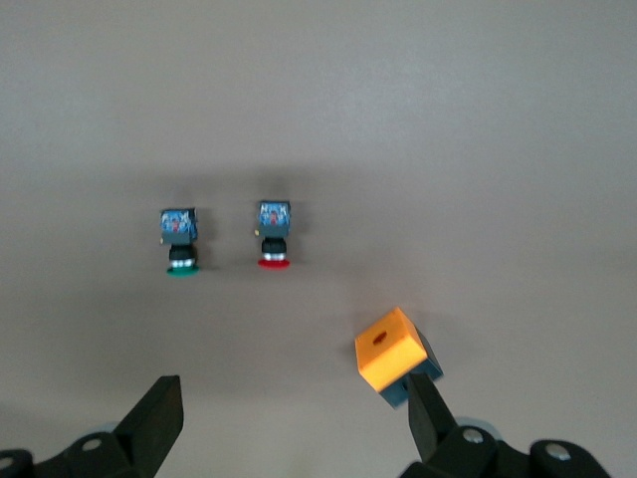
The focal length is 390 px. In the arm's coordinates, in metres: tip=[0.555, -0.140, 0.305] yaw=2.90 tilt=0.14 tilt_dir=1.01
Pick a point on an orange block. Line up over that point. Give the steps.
Orange block: pixel (390, 349)
Spot straight below the gripper: (320, 226)
Offset right in the image ≈ 0.079 m
Offset up in the image ≈ -0.123 m
Image right, in the arm's axes = (cos(yaw), sin(yaw)) = (cos(2.90), sin(2.90)) = (-0.971, 0.239)
Image up, in the arm's axes = (-sin(yaw), cos(yaw)) = (-0.239, -0.971)
Move = offset right * image right + offset up * image up = 0.079 * (-0.971, 0.239) + (-0.123) * (-0.239, -0.971) = (-0.047, 0.138) m
Target = tip + move = (0.555, -0.140) + (-0.047, 0.138) = (0.508, -0.002) m
Distance to move = sqrt((-0.047)^2 + 0.138^2) = 0.146 m
Already lined up (within 0.02 m)? 0.146 >= 0.02, so no
